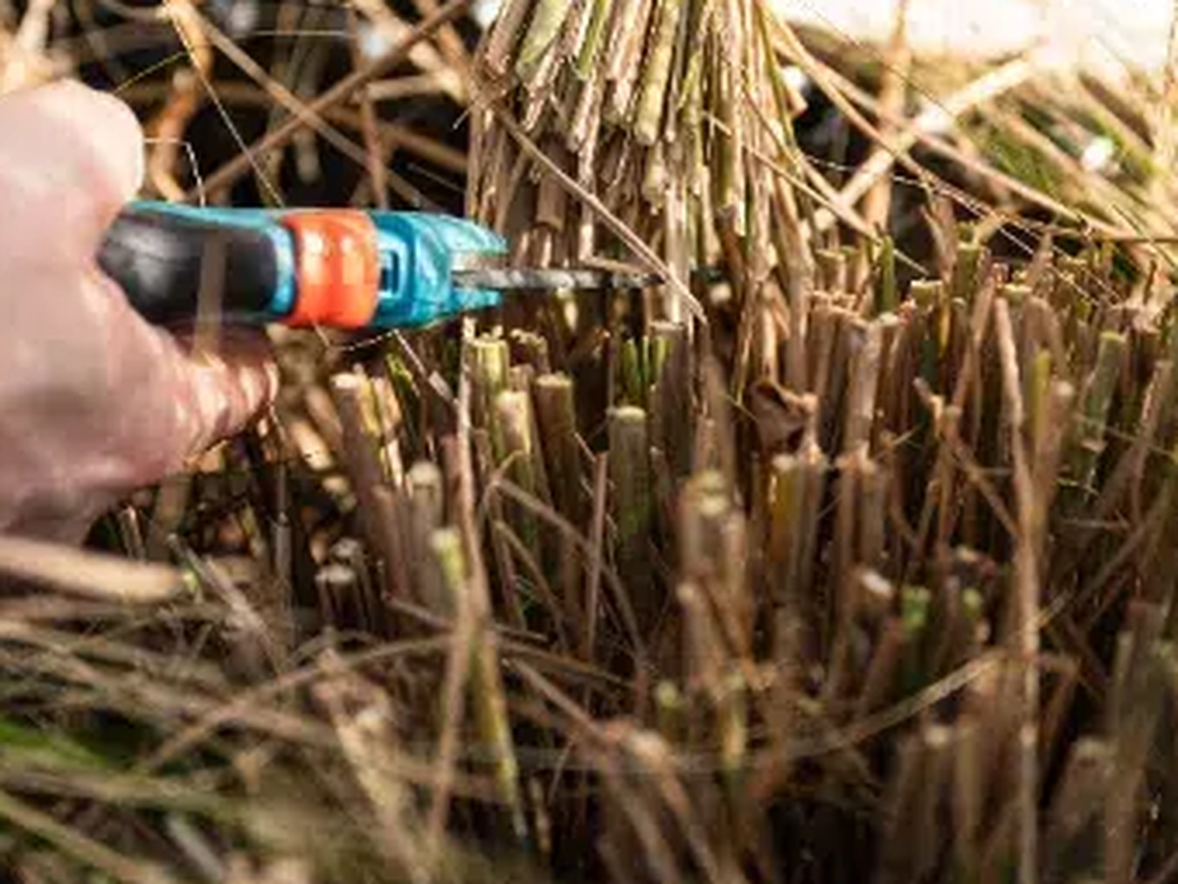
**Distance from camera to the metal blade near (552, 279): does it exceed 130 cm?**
no

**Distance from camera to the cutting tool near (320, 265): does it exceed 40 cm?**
yes

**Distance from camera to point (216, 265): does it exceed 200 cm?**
no

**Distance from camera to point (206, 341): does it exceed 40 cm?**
yes

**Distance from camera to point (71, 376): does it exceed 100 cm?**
no

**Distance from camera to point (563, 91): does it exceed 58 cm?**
yes

